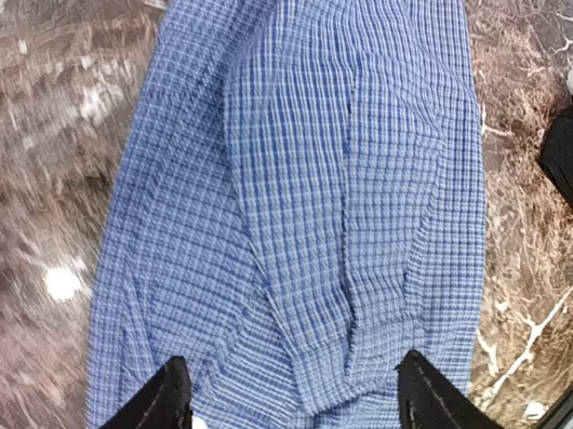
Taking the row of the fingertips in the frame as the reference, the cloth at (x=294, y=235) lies above it.
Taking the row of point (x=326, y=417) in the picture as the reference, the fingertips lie above it.
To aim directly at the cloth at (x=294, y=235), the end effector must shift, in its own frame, down.
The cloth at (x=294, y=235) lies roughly 139 millimeters from the fingertips.
